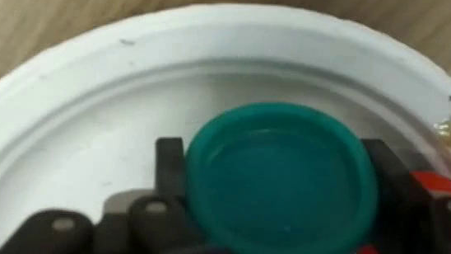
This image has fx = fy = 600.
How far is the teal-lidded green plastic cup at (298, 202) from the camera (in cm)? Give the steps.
Physical span ≈ 4.6 cm
Endpoints: (211, 120), (352, 253)
Span in the image = √((352 - 211)² + (253 - 120)²) = 194 px
Depth = focal length × physical span / span in the image = 600 × 4.6 / 194 = 14.2 cm
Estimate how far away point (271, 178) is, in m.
0.155
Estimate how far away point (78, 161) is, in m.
0.191
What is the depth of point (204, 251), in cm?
10.2
